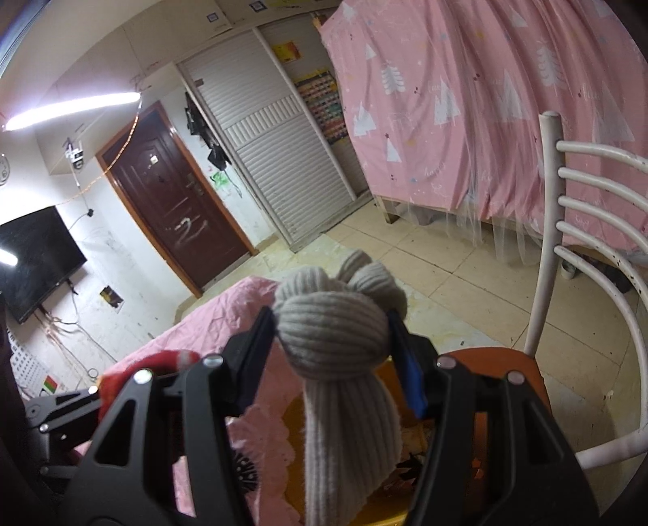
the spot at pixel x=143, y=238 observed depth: 2.12 meters
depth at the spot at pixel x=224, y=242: 2.56 meters
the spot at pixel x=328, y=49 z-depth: 1.25 meters
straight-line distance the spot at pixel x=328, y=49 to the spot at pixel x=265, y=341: 1.82 meters
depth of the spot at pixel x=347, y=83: 1.30 meters
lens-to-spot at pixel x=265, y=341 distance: 0.10 meters
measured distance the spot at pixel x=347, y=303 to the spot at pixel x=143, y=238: 2.84 meters
